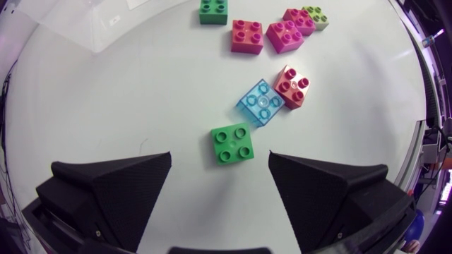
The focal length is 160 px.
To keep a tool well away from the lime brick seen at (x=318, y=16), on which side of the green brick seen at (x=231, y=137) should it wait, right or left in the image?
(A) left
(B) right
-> A
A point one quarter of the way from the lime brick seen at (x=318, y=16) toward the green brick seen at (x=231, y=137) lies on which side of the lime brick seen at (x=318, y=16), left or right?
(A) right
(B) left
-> B
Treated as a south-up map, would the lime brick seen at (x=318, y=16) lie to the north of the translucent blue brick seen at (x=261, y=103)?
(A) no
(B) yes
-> A
